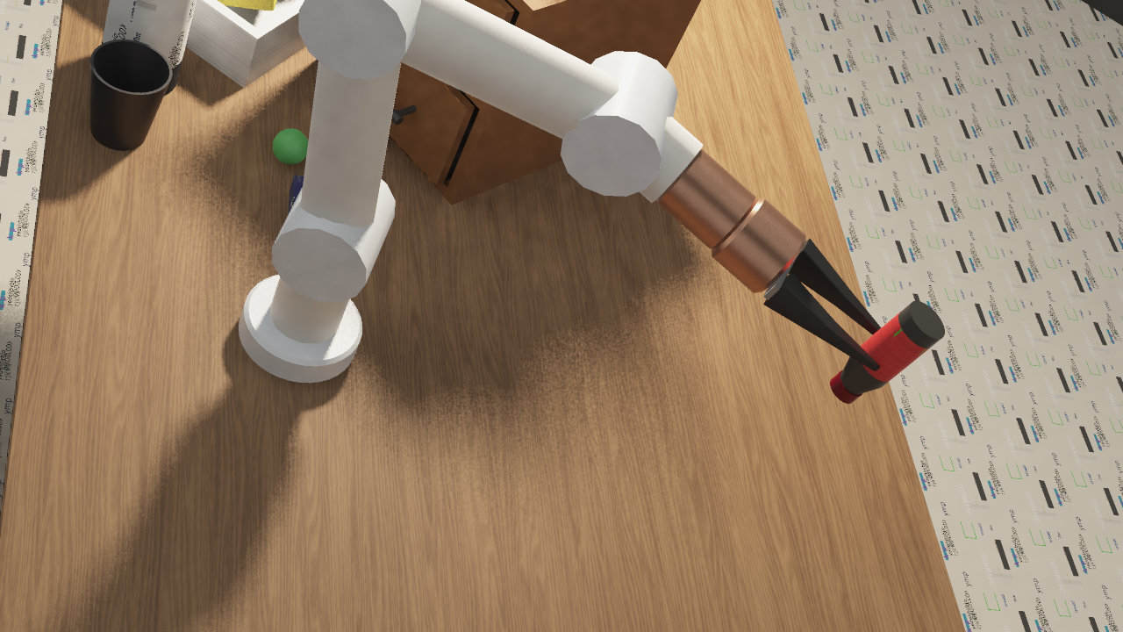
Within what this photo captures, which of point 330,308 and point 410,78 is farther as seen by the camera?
point 410,78

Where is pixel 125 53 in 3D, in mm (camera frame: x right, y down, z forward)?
(-462, -278, 1747)

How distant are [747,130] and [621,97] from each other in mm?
730

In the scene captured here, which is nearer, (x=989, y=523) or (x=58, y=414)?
(x=58, y=414)

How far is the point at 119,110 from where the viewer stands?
5.608ft

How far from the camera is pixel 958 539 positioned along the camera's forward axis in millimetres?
3145

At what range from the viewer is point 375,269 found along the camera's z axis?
177.9 centimetres

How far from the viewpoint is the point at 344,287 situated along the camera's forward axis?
1.54 metres

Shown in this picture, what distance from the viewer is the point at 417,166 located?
1905 mm

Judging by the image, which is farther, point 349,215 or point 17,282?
point 17,282

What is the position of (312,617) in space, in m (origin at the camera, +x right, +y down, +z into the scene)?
(-0.223, 0.270, 1.477)

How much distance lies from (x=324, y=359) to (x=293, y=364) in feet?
0.10

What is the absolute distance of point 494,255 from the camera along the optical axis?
1854mm

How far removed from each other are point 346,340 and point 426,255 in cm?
19.9

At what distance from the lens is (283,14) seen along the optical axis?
188.3 centimetres

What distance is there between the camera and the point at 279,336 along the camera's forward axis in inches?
64.06

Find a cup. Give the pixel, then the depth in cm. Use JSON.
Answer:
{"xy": [119, 108], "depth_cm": 170.7}

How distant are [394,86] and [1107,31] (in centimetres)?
367.1
